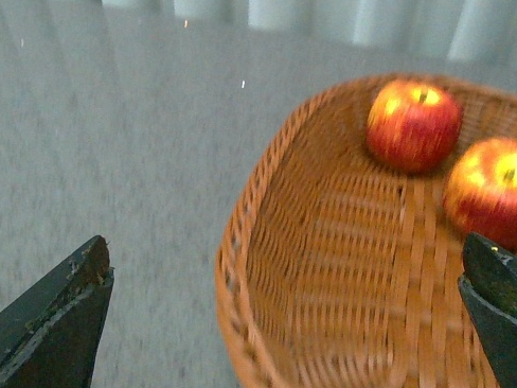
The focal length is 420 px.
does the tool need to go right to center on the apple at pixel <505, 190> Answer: Yes.
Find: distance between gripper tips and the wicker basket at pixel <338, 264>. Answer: 20.5 centimeters.
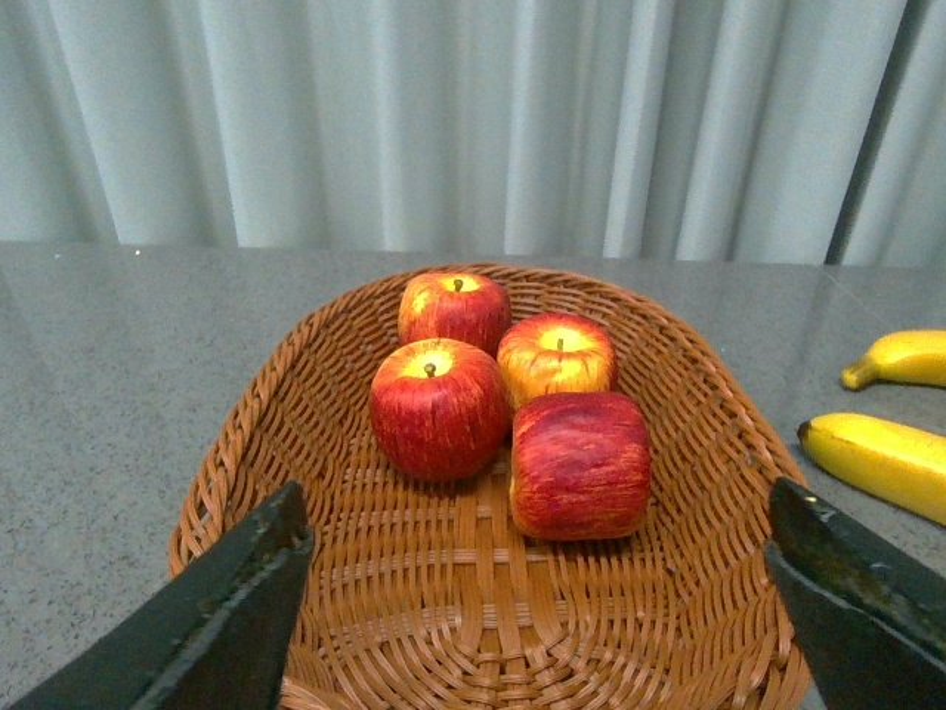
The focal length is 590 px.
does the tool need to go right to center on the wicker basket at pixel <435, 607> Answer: No.
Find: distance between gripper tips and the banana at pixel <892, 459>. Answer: 29.8 centimeters.
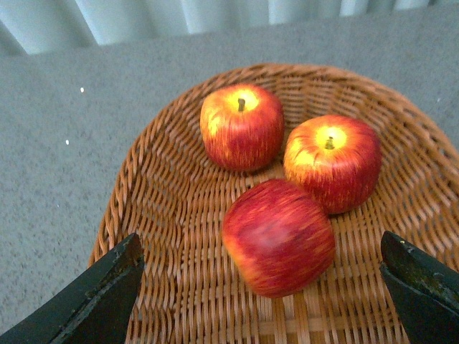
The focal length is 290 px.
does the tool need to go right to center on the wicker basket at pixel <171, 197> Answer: No.
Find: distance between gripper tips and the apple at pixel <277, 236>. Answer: 5.7 centimeters.
